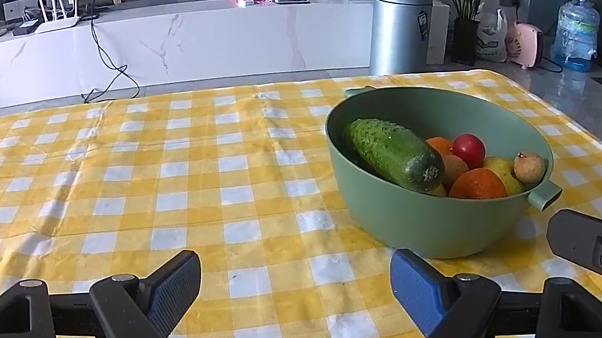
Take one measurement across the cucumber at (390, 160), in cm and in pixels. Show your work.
Actual size ≈ 3.8 cm
Endpoints: (382, 178), (407, 129)
Apparent size = √((407 - 382)² + (178 - 129)²) = 55 px
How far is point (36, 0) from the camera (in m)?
1.648
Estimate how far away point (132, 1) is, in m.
1.815
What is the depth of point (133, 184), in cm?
41.8
